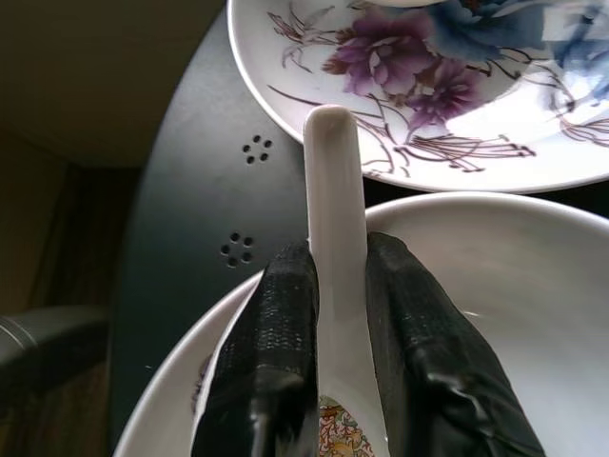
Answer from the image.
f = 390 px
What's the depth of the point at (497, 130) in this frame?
0.154 m.
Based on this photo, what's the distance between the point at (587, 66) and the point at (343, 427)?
Around 0.166 m, point to point.
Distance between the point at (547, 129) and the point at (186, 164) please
I get 0.169 m.
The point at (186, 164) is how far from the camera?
Close to 0.208 m.
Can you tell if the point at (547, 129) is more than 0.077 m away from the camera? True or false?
true
